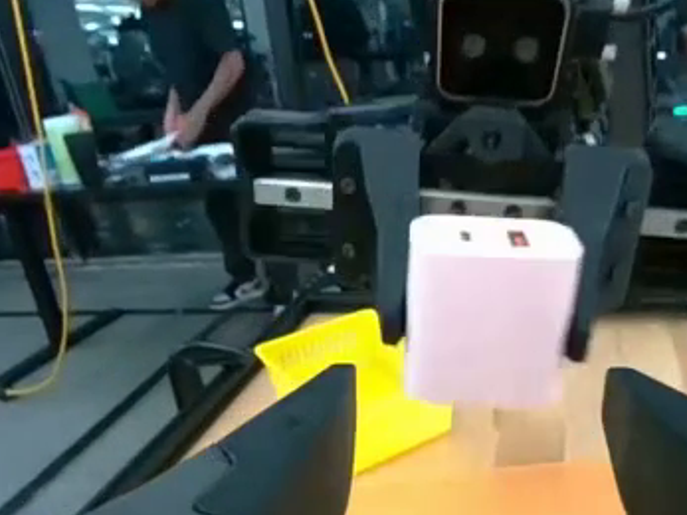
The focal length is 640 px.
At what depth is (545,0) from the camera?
0.214m

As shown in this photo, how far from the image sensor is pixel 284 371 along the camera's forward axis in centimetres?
51.0

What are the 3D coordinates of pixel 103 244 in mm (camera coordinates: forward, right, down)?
(3998, -1398, -70)

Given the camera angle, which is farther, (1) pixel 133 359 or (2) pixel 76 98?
(2) pixel 76 98

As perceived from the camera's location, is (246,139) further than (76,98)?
No

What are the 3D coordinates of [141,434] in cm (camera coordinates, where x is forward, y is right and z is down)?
(215.2, -64.8, 57.9)

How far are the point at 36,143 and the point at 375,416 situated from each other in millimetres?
2164

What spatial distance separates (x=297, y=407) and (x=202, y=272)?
3624mm

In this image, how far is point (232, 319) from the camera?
9.809 feet

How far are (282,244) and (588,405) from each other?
0.339 meters

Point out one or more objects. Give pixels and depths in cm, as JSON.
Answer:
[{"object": "block", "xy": [497, 311], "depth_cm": 15.2}]

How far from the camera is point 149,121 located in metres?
3.767

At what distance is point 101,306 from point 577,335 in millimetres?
3445

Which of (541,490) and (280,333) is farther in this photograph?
(280,333)

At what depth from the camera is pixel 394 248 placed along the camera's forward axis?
0.197 m

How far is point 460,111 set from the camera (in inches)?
9.54

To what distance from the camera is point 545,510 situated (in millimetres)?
329

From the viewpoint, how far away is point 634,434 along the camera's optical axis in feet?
0.326
